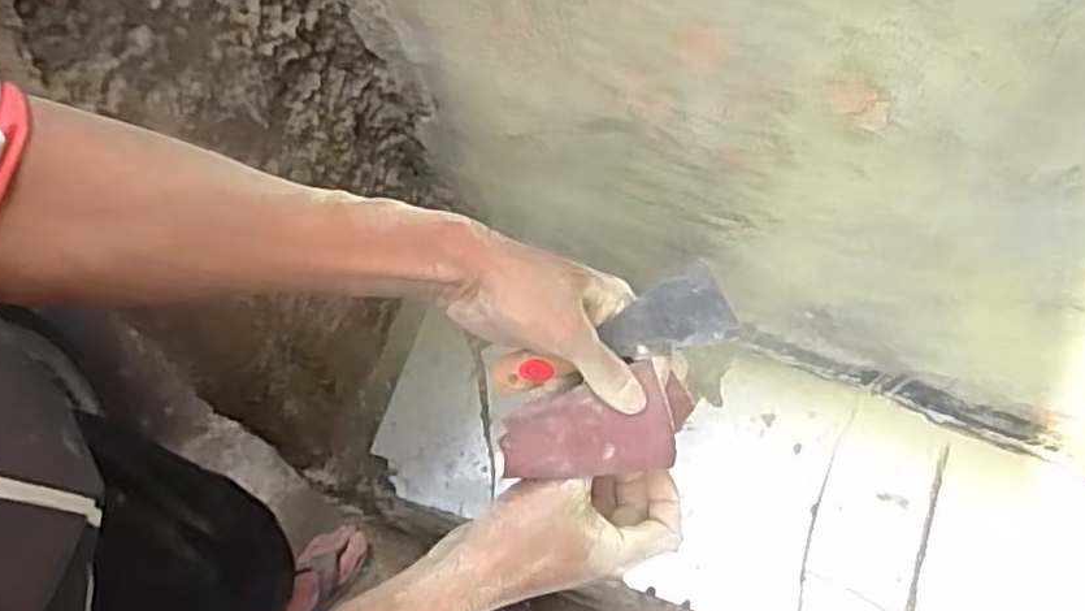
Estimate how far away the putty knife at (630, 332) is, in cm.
47.4
